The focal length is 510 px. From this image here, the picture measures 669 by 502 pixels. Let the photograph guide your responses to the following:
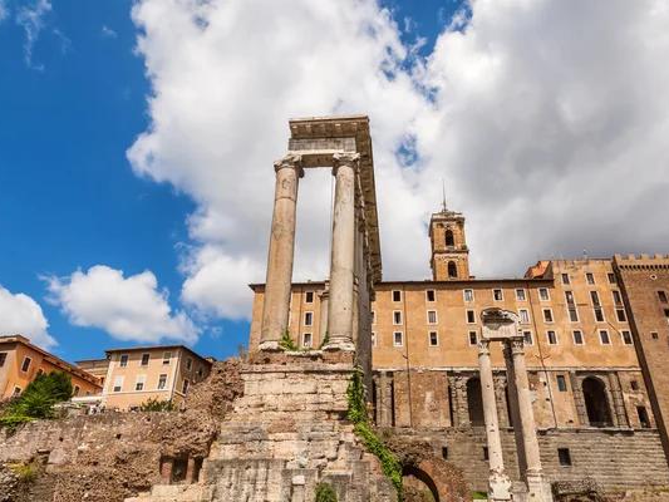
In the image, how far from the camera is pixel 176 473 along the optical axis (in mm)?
15074

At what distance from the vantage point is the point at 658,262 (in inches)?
1948

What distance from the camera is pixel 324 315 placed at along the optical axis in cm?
2155

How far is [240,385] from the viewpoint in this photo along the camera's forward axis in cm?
1333

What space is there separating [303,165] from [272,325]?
19.0ft

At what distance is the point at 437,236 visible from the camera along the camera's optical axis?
68.6 metres

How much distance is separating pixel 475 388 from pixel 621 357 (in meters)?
13.6

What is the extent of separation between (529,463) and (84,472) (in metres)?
17.7

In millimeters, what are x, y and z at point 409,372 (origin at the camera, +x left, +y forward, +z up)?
(-6875, 46055, -11025)

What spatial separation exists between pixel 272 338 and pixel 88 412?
23005 mm

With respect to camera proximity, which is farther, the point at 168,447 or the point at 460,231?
the point at 460,231

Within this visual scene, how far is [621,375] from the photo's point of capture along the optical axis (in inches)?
1769

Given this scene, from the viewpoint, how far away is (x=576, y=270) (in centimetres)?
5019

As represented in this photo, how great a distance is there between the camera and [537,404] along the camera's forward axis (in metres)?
44.0

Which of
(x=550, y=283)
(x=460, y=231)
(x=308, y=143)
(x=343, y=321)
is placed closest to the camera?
(x=343, y=321)

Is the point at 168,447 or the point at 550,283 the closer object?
the point at 168,447

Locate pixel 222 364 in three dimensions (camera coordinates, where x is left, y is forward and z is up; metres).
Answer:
(3.73, 17.09, -3.80)

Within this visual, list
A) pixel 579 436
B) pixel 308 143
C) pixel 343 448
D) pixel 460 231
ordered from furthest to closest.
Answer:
pixel 460 231 > pixel 579 436 > pixel 308 143 > pixel 343 448

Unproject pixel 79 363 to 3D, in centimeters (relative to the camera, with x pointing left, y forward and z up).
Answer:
(3037, 6139, -1340)

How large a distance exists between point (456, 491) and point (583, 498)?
21867 millimetres

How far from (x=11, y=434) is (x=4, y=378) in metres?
22.4

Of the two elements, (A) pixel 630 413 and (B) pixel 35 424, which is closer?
(B) pixel 35 424

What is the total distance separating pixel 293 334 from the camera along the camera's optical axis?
4894cm
